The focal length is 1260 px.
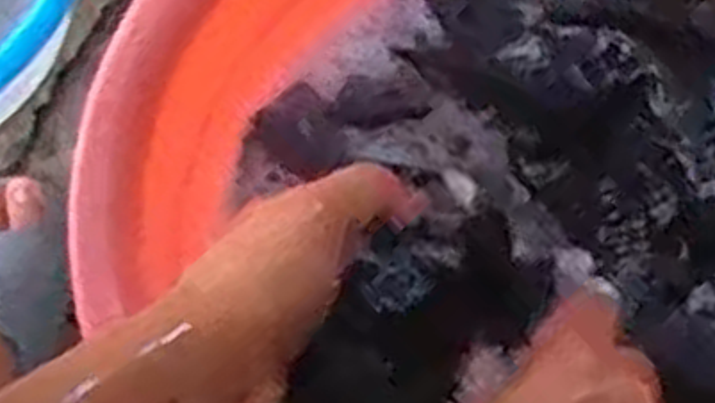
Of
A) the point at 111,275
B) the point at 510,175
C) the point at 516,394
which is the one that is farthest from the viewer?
the point at 510,175

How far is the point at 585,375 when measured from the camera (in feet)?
1.651

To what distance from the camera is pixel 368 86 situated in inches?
28.46

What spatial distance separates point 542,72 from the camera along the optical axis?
64.7 cm

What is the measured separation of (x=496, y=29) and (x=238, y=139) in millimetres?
156

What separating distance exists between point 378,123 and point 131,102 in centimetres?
14.2

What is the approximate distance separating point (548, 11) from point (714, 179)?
145mm

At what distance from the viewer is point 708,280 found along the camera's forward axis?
1.990 ft

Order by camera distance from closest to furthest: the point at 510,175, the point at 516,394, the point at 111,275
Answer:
the point at 516,394 → the point at 111,275 → the point at 510,175

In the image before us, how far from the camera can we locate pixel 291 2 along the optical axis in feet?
2.278

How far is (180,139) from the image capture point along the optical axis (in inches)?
25.86

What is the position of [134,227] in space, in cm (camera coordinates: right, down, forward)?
(-10.9, 1.3, 62.7)

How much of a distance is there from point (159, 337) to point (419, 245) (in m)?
0.107

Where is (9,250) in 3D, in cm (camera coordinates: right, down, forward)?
(-23.9, 3.4, 88.2)

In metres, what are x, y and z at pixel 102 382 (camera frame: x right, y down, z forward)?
(-0.093, 0.066, 0.463)

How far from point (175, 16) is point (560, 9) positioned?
21.1 cm

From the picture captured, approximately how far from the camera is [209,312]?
0.483m

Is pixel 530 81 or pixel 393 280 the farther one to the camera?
pixel 530 81

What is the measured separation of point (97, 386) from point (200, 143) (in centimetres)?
22.7

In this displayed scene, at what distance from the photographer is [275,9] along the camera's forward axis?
69.1 cm

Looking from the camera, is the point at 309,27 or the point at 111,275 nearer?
the point at 111,275

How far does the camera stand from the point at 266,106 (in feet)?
2.312

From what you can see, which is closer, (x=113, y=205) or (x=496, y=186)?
(x=113, y=205)
